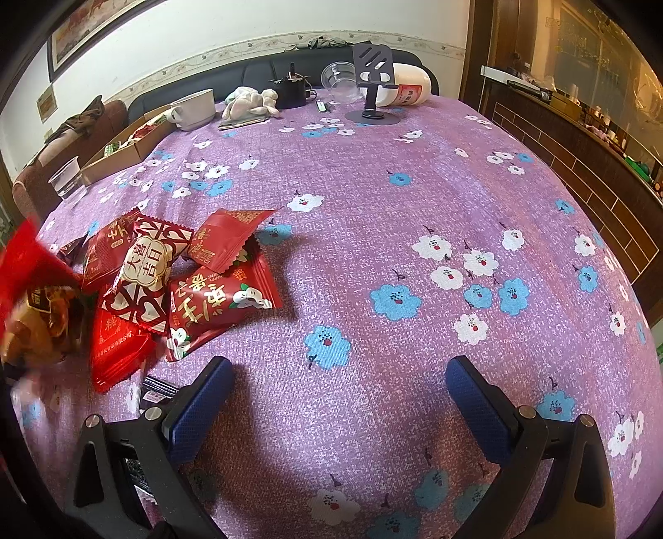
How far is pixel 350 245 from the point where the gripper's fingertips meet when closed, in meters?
0.067

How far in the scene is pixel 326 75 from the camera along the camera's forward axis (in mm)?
350

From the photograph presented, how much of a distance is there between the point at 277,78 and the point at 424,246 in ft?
4.412

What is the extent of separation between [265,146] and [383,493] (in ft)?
1.031

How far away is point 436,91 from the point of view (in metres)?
1.060

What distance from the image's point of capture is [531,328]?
11.8cm

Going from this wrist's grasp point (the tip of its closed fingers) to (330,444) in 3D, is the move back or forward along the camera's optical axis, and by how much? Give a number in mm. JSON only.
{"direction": "back", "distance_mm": 39}

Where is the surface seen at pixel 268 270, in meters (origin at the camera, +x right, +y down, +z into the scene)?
(-0.035, -0.008, 0.125)

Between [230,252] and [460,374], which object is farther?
[230,252]

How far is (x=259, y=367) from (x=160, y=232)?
101mm

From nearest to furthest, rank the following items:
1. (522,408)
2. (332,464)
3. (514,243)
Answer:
(522,408)
(332,464)
(514,243)

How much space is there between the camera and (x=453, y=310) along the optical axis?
0.128 m

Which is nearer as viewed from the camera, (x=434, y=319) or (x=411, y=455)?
(x=411, y=455)

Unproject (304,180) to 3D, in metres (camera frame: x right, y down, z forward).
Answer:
(-0.029, -0.089, 0.203)

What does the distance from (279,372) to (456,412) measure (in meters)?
0.083

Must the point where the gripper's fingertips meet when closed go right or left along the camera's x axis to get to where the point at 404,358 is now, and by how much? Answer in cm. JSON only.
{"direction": "right", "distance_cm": 3.0}

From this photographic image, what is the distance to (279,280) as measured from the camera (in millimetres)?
141

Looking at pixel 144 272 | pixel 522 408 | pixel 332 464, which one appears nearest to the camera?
pixel 522 408

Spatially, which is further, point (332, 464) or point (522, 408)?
point (332, 464)

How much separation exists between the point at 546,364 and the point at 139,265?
23.2cm

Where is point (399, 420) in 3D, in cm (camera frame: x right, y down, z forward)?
(2.6, 5.7, 9.6)

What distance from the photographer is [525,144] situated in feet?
2.245

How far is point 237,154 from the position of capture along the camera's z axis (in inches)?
9.53

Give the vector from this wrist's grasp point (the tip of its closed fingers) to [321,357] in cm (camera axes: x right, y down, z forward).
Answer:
(-0.9, -0.4, -1.5)

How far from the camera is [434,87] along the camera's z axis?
1.043 metres

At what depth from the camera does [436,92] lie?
1057 mm

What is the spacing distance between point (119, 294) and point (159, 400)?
59 mm
